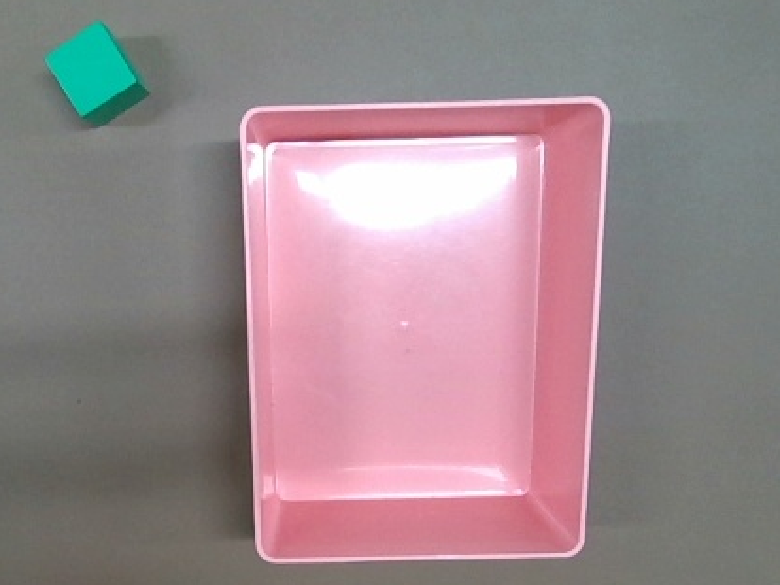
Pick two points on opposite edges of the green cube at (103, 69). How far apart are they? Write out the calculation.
Physical size ≈ 5.0 cm
Edges: (67, 94), (125, 55)
Apparent size = √((125 − 67)² + (94 − 55)²) = 70 px
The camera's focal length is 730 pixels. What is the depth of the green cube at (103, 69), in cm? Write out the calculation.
Depth = focal length × physical size / apparent size = 730 × 5.0 / 70 = 52.1 cm
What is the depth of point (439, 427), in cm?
61.9
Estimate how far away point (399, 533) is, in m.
0.571
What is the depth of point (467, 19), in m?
0.550
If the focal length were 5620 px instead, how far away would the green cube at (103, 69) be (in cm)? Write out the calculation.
Depth = focal length × physical size / apparent size = 5620 × 5.0 / 70 = 401.4 cm
